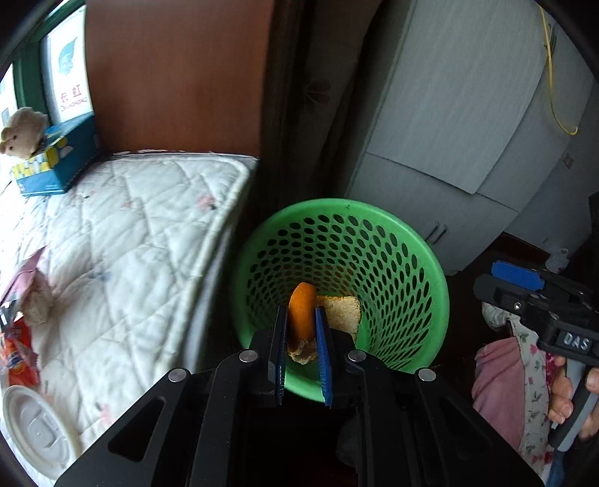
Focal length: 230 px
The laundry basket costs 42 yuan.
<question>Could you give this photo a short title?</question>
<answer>Gripper over a green basket</answer>
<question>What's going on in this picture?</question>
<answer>A black gripper with blue-edged fingers reaches over a green perforated plastic basket beside a bed with a white quilted cover, while a hand holds a similar device on the right.</answer>
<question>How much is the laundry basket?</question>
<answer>It costs 42 yuan.</answer>
<question>distance from the spot at pixel column 265, row 402 to the spot at pixel column 210, row 168? (in m)</question>
<answer>about 0.276 meters</answer>
<question>Check the photo: how much farther is the quilted mattress at pixel column 131, row 232 than the orange food scrap at pixel column 300, row 309? (in m)</question>
<answer>about 0.085 meters</answer>
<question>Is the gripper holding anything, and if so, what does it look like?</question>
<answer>Apparently a rounded orange and tan item</answer>
<question>How distant is the orange food scrap at pixel column 300, row 309 from the quilted mattress at pixel column 131, row 232? (in m)</question>
<answer>about 0.203 meters</answer>
